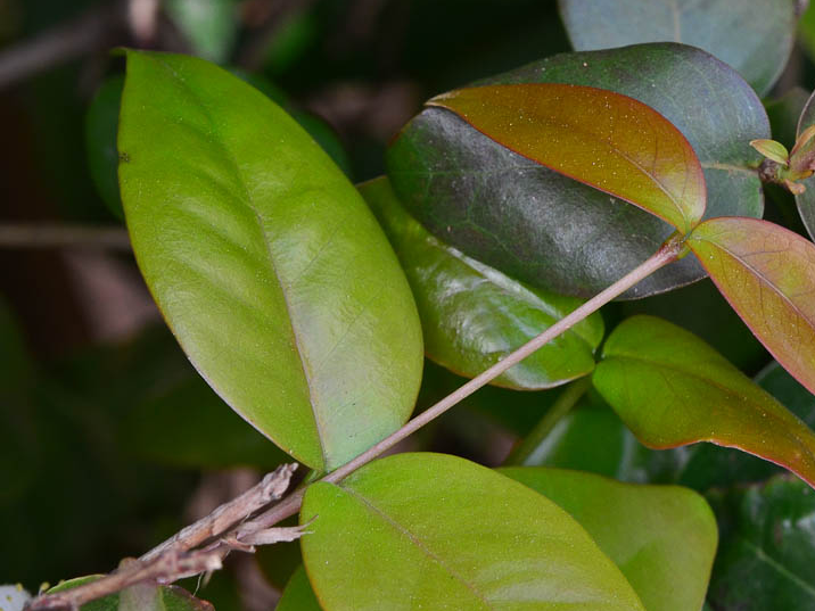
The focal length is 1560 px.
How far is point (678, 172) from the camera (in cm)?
15.0
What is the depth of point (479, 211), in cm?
16.3
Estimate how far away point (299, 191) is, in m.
0.158
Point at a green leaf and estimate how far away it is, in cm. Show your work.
Position in the image: (265, 261)
Endpoints: (136, 52), (371, 442)
Span in pixels = √((371 - 136)² + (442 - 52)²) = 455 px
Actual span ≈ 4.4 cm
Distance = focal length × actual span / span in pixels = 1560 × 4.4 / 455 = 15.1 cm
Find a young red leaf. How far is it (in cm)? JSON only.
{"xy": [717, 411], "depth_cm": 15.0}
